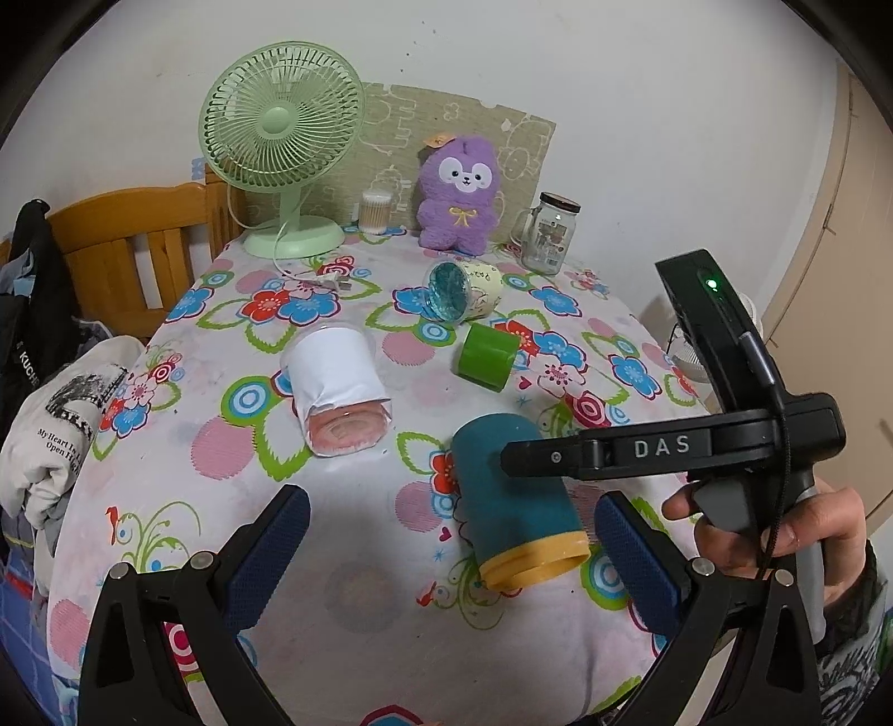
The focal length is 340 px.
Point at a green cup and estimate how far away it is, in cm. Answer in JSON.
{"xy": [485, 358], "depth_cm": 30.0}
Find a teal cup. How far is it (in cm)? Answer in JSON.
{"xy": [516, 494], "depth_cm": 18.2}
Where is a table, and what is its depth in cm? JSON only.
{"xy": [357, 609], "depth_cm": 16.6}
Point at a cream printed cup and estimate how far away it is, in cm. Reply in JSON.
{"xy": [466, 291], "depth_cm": 35.8}
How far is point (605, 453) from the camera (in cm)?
11.8
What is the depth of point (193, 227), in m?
0.49
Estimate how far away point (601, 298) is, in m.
0.57
